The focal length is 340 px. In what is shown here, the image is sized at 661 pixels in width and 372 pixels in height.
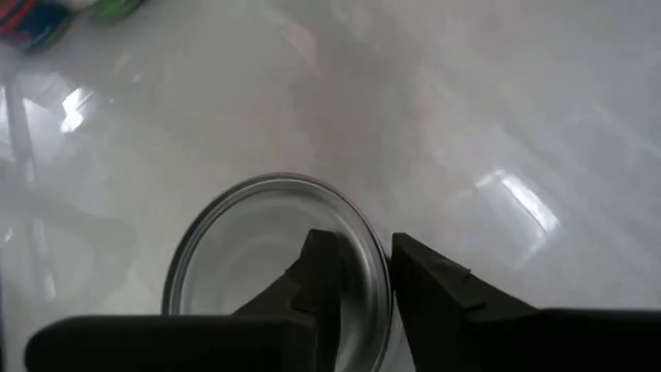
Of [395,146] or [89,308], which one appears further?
[89,308]

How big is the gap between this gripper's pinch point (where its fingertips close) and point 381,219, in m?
0.02

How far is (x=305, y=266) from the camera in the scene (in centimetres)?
7.9

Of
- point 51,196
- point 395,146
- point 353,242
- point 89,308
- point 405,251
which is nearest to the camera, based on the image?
point 405,251

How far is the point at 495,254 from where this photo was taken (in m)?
0.11

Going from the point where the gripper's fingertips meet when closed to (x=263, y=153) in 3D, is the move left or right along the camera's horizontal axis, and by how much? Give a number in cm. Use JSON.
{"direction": "left", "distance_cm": 4.1}

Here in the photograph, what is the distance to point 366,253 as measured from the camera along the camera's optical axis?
0.11 metres

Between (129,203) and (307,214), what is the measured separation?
4.04 inches

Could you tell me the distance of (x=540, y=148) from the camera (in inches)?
4.51

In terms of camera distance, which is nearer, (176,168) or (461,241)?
(461,241)

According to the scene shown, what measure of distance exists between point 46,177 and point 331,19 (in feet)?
0.59

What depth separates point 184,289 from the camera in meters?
0.12

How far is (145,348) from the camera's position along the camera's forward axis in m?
0.04

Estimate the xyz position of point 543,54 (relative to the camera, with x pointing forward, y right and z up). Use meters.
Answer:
(0.123, 0.078, 0.049)

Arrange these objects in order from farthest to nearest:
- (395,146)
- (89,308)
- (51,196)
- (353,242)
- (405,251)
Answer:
(51,196), (89,308), (395,146), (353,242), (405,251)

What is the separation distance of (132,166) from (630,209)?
207mm

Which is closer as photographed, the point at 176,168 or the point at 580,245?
the point at 580,245

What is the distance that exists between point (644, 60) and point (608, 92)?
0.02 metres

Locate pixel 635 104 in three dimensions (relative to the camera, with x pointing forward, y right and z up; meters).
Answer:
(0.109, 0.100, 0.027)

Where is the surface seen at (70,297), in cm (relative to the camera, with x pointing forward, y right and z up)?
(16.0, -12.7, -5.3)

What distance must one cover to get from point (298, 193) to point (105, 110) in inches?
5.66

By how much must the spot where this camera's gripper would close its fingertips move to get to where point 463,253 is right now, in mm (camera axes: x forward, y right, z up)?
(4, 33, -4)

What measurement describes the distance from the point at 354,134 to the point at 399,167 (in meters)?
0.02

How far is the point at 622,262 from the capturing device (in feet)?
0.33

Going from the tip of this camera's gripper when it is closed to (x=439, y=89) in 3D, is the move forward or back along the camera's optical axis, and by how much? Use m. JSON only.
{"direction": "forward", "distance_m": 0.022}

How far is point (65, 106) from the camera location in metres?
0.20

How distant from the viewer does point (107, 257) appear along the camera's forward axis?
159 millimetres
